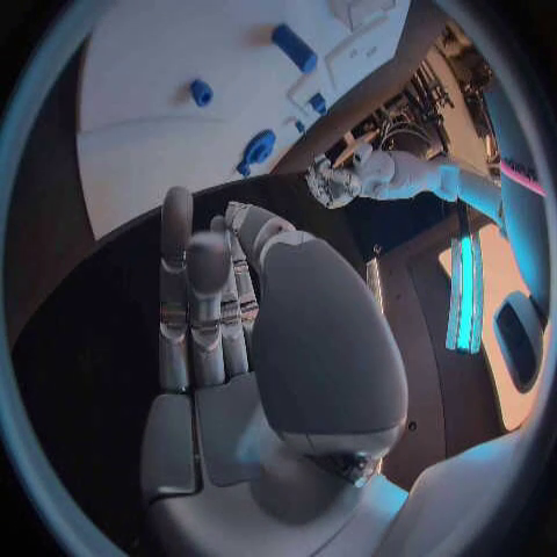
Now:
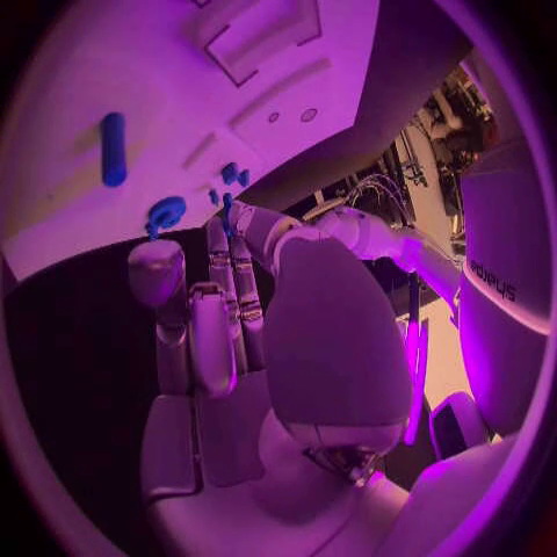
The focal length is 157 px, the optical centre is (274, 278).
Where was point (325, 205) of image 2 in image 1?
[357, 144]
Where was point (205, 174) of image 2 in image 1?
[300, 104]
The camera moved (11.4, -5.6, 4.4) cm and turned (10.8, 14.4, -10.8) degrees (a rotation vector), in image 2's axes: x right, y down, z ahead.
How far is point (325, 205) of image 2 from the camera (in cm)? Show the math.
In image 1: (357, 144)
Lens distortion: too large to triangulate
Estimated depth ≈ 151.0 cm
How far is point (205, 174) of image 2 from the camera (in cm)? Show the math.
In image 1: (300, 104)
Lens distortion: too large to triangulate
Estimated depth ≈ 18.6 cm
